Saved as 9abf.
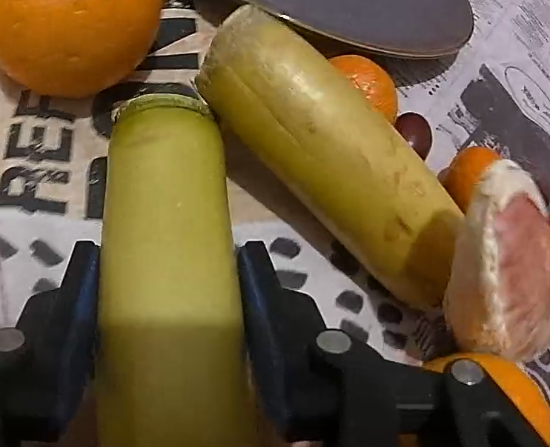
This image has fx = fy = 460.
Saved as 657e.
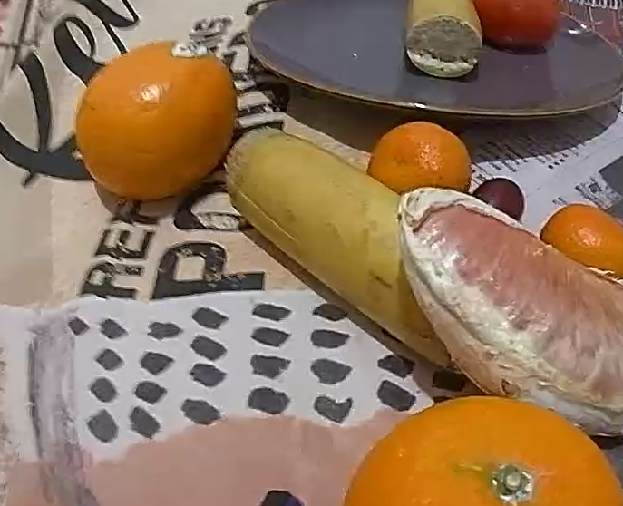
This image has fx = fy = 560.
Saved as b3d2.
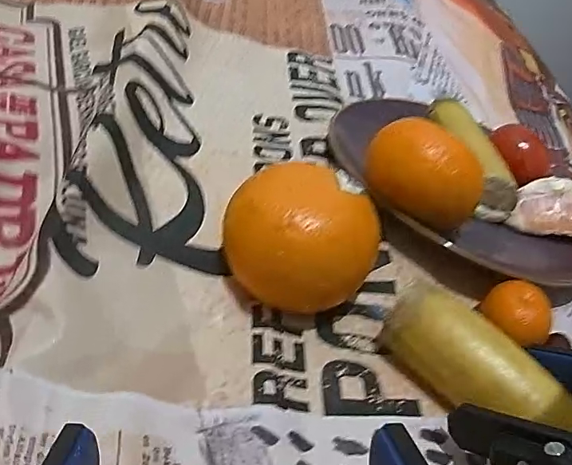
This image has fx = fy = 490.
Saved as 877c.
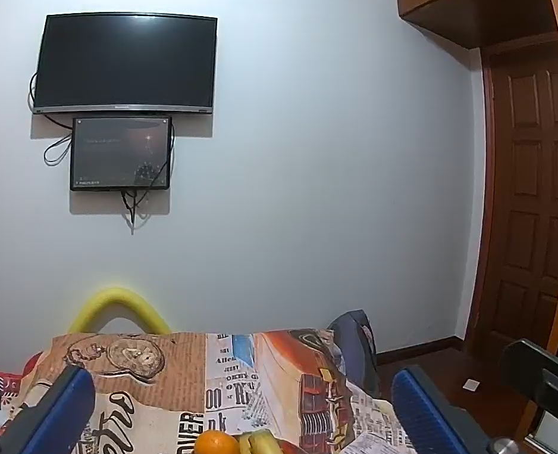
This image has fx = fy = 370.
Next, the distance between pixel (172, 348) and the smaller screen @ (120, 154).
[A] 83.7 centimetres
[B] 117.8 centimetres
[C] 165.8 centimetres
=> [A]
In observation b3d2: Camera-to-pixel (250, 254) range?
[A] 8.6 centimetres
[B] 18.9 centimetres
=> [B]
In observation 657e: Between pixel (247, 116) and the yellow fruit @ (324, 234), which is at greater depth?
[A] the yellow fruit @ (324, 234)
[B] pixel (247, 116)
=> [B]
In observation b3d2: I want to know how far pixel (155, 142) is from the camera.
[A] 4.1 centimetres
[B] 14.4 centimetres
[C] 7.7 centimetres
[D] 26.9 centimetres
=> [D]
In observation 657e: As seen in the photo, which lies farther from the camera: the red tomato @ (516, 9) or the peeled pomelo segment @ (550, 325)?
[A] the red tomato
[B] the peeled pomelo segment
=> [A]
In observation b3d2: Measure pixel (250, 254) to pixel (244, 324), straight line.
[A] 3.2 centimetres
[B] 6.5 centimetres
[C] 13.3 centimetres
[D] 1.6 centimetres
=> [A]
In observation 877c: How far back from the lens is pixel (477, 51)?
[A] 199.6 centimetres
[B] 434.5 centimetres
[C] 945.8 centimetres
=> [A]
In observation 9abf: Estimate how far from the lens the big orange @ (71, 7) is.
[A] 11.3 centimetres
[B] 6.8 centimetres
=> [A]
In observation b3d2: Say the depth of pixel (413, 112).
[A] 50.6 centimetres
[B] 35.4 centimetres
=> [B]
